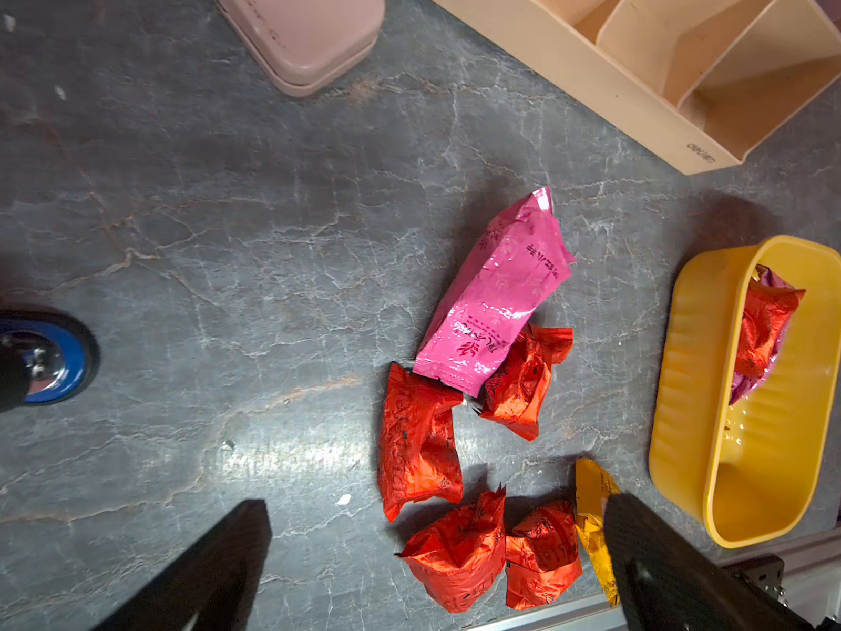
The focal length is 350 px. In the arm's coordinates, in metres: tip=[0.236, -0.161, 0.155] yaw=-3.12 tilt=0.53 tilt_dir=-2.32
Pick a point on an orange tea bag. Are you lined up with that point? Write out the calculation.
Orange tea bag: at (516, 386)
Spot straight below the gripper: (352, 373)
Offset right in the picture ≈ 0.100 m
Offset up in the picture ≈ -0.009 m
Picture right, in the arm's axes = (cos(yaw), sin(yaw)) = (cos(-3.12), sin(-3.12)) = (-1.000, -0.022)
Picture up, in the arm's axes = (-sin(yaw), cos(yaw)) = (0.022, -1.000)
Move = offset right × picture right + offset up × picture up = 0.100 × (-1.000, -0.022) + (-0.009) × (0.022, -1.000) = (-0.100, 0.007) m
Goal = tip + move = (0.236, -0.161) + (-0.100, 0.007) = (0.136, -0.154) m
Distance to move = √((-0.100)² + 0.007²) = 0.100 m
Lined up (within 0.02 m)? 0.100 ≥ 0.02, so no
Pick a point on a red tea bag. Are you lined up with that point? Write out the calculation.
Red tea bag: at (418, 458)
Spot straight below the gripper: (352, 373)
Offset right in the picture ≈ 0.032 m
Offset up in the picture ≈ -0.045 m
Picture right, in the arm's axes = (cos(yaw), sin(yaw)) = (cos(-3.12), sin(-3.12)) = (-1.000, -0.022)
Picture up, in the arm's axes = (-sin(yaw), cos(yaw)) = (0.022, -1.000)
Move = offset right × picture right + offset up × picture up = 0.032 × (-1.000, -0.022) + (-0.045) × (0.022, -1.000) = (-0.033, 0.044) m
Goal = tip + move = (0.236, -0.161) + (-0.033, 0.044) = (0.203, -0.117) m
Distance to move = √((-0.033)² + 0.044²) = 0.055 m
Lined up (within 0.02 m)? 0.055 ≥ 0.02, so no
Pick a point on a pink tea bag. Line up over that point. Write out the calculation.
Pink tea bag: at (513, 270)
Spot straight below the gripper: (352, 373)
Offset right in the picture ≈ 0.089 m
Offset up in the picture ≈ 0.062 m
Picture right, in the arm's axes = (cos(yaw), sin(yaw)) = (cos(-3.12), sin(-3.12)) = (-1.000, -0.022)
Picture up, in the arm's axes = (-sin(yaw), cos(yaw)) = (0.022, -1.000)
Move = offset right × picture right + offset up × picture up = 0.089 × (-1.000, -0.022) + 0.062 × (0.022, -1.000) = (-0.088, -0.064) m
Goal = tip + move = (0.236, -0.161) + (-0.088, -0.064) = (0.148, -0.225) m
Distance to move = √((-0.088)² + (-0.064)²) = 0.109 m
Lined up already (within 0.02 m)? 0.109 ≥ 0.02, so no
